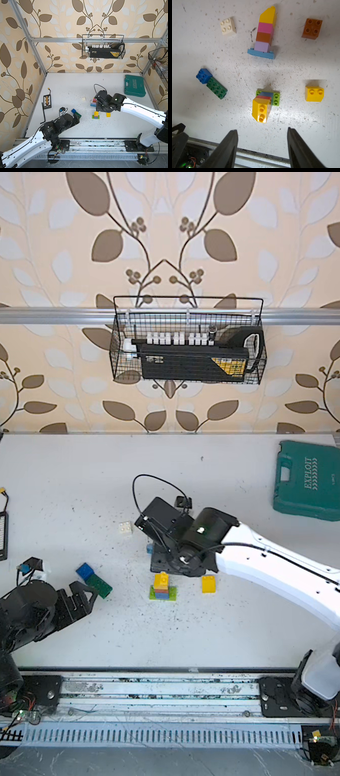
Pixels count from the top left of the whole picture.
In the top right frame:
Input: What lateral offset do the fingertips have to make up to be aligned with the brown brick at pixel 312,28, in m? Digits only. Positive means left.
Output: -0.105
Input: What vertical correction in the tool frame aligns the tool tip with the brown brick at pixel 312,28, in m? Digits only. Positive means down.
Output: -0.093
Input: Quick check: fingertips to the brown brick at pixel 312,28, along the approach axis, how far, in m? Digits only.
Output: 0.161
